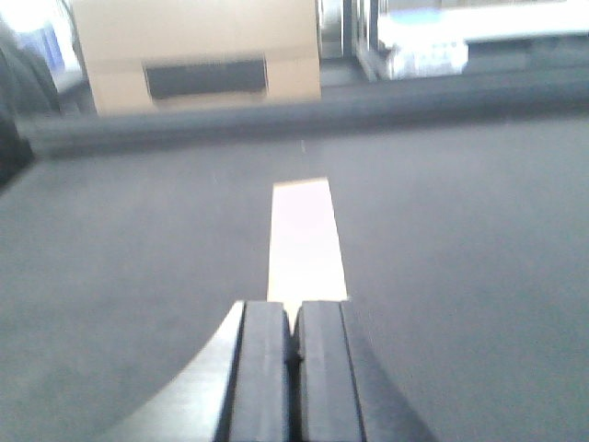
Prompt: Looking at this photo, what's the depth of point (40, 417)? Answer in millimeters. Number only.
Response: 402

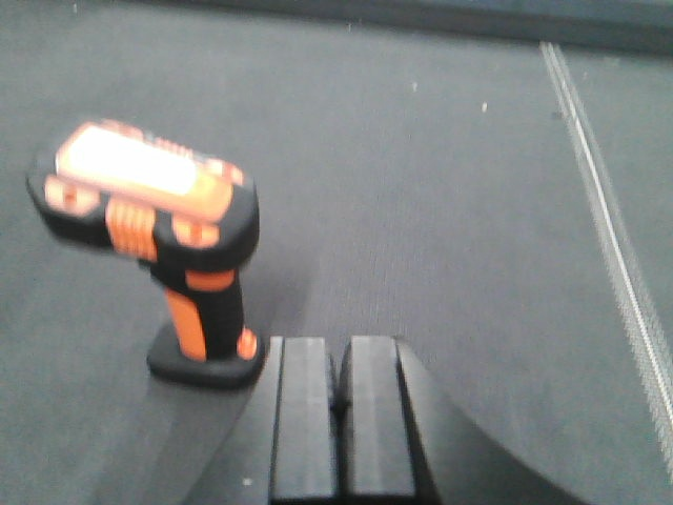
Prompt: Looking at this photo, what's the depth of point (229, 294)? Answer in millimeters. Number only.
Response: 300

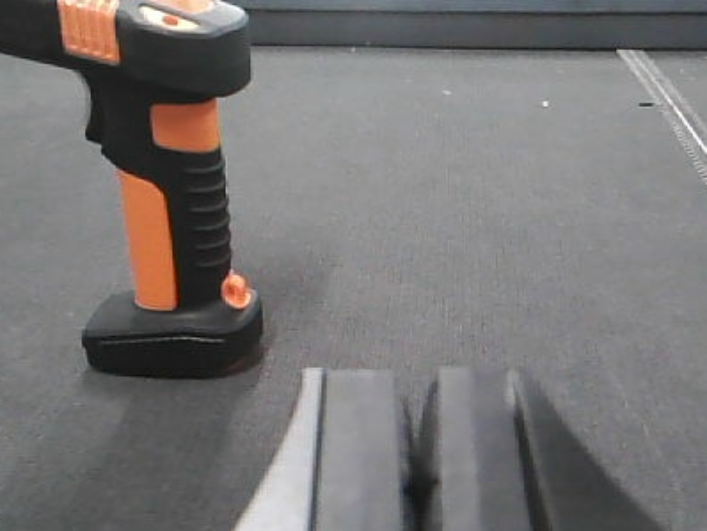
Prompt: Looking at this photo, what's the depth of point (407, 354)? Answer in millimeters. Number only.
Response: 394

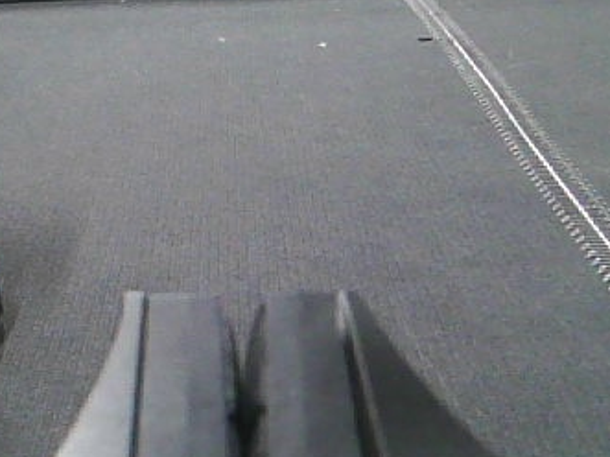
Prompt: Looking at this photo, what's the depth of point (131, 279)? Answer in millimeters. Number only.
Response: 432

